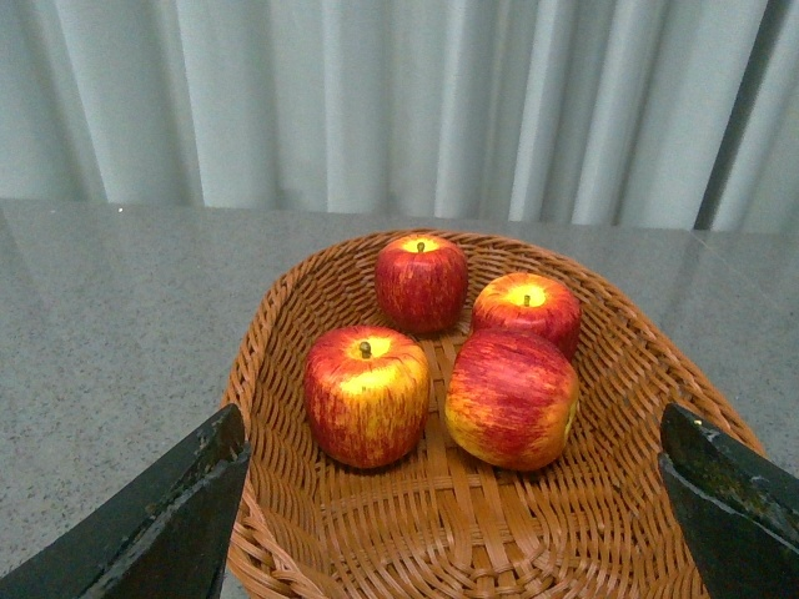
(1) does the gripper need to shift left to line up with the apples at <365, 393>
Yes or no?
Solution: yes
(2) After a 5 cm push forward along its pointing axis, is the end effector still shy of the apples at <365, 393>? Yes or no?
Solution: yes
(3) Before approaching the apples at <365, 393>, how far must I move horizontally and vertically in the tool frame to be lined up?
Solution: 2.5 cm to the left and 8.4 cm down
